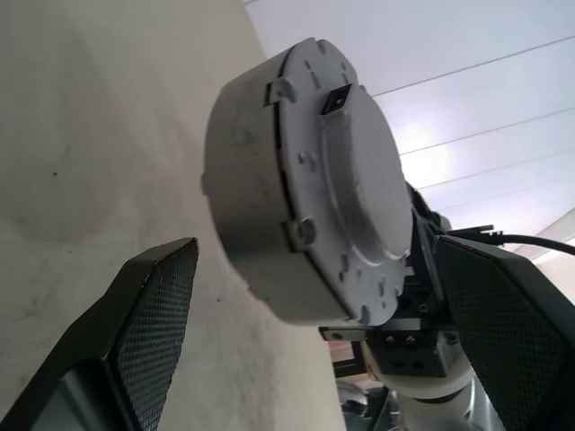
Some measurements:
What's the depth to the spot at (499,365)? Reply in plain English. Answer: The z-distance from the camera to the spot at (499,365) is 7.5 centimetres.
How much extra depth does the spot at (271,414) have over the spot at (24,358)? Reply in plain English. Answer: The camera's distance to the spot at (271,414) is greater than its distance to the spot at (24,358) by 17.2 centimetres.
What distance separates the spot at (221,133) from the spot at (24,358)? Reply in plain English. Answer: distance from the spot at (221,133) to the spot at (24,358) is roughly 8.6 centimetres
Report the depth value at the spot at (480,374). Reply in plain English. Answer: The estimated depth of the spot at (480,374) from the camera is 8.2 centimetres.
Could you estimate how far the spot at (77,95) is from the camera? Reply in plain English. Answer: The distance between the lens and the spot at (77,95) is 15.5 centimetres.
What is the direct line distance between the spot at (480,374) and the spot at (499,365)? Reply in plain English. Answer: A straight line from the spot at (480,374) to the spot at (499,365) would be 0.9 centimetres long.
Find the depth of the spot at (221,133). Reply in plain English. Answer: The camera sees the spot at (221,133) at a depth of 9.1 centimetres.
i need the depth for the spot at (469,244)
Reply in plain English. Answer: The camera is separated from the spot at (469,244) by 8.8 centimetres.
